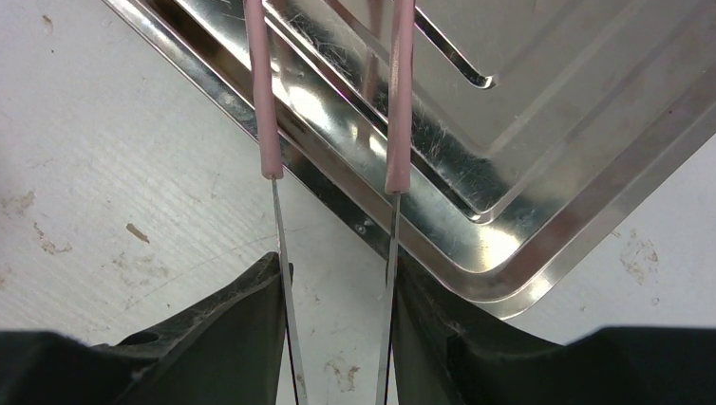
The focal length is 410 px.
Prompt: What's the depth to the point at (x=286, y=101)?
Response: 183 mm

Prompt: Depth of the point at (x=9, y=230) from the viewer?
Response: 184 mm

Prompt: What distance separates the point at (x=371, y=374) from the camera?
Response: 211 mm

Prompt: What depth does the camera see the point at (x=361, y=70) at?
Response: 183 mm

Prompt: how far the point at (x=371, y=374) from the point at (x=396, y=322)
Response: 105 mm

